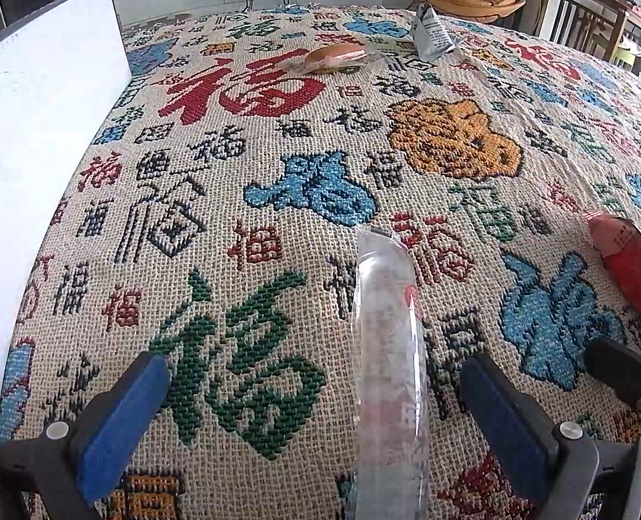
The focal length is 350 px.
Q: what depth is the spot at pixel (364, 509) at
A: Approximately 8.3 centimetres.
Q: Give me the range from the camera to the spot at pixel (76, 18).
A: Approximately 14.5 centimetres.
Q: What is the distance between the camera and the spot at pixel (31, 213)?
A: Approximately 13.2 centimetres.
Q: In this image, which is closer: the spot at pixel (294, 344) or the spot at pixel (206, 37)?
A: The spot at pixel (294, 344).
